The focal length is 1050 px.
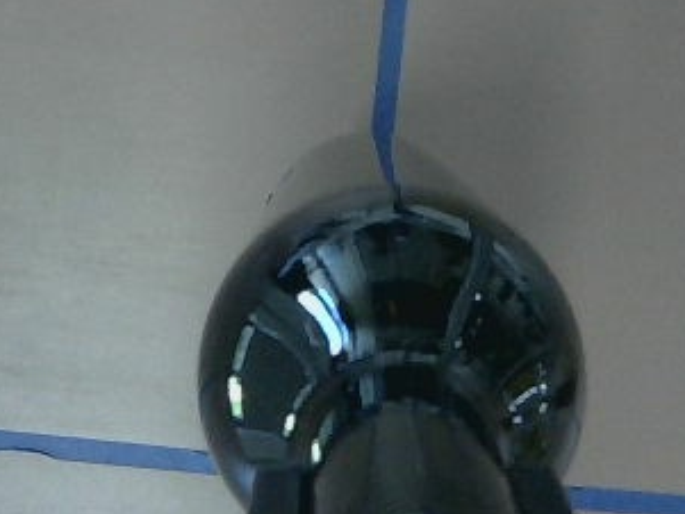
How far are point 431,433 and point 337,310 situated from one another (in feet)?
0.145

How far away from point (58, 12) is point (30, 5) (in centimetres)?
1.2

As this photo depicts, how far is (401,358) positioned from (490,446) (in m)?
0.025

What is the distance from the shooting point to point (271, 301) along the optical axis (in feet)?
0.700

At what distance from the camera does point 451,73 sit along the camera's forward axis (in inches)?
17.22

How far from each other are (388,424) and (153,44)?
29.4 cm

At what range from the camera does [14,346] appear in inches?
17.40

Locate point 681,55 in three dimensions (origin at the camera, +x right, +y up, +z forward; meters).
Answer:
(0.143, 0.085, 0.441)

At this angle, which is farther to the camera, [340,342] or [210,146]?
[210,146]

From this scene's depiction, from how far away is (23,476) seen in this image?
1.470 ft

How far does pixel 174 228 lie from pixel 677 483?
23.9cm

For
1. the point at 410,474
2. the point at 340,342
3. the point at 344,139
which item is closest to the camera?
the point at 410,474

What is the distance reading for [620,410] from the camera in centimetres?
45.6

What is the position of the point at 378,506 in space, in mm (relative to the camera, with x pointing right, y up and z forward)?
(5, -34, 148)

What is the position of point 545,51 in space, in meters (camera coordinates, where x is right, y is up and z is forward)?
(0.085, 0.087, 0.438)

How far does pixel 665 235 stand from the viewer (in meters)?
0.449

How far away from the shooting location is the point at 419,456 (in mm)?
162

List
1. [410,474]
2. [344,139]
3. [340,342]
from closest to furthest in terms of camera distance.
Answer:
1. [410,474]
2. [340,342]
3. [344,139]

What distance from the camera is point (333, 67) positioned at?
435 mm

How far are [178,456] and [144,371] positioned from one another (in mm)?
38

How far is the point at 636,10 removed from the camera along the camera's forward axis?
43.8 cm

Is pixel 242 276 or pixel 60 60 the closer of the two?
pixel 242 276
